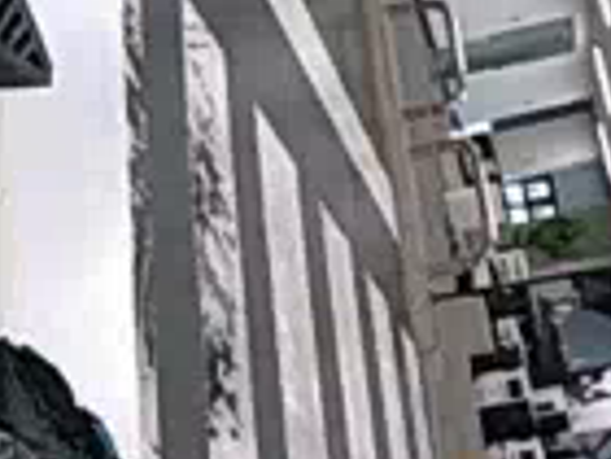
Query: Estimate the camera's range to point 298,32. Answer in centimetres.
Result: It's roughly 530 centimetres from the lens.
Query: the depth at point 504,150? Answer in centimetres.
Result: Estimated at 794 centimetres.
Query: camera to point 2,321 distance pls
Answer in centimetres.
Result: Roughly 53 centimetres.
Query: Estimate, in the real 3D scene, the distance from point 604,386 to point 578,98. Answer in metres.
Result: Best guess: 2.43 metres.
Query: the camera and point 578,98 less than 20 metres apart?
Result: yes
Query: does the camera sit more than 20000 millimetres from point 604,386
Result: no
